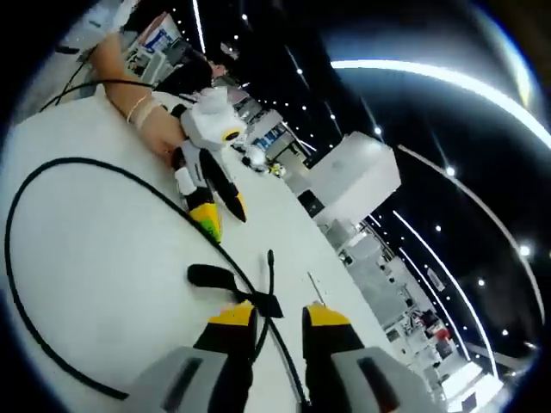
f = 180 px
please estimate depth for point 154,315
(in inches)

3.5 inches.

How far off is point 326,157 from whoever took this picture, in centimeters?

341.6 centimeters.

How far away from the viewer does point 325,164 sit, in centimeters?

334.7 centimeters.

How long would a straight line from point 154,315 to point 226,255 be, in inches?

4.7 inches.

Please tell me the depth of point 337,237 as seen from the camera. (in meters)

2.565 meters.

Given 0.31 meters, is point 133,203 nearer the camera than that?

Yes.

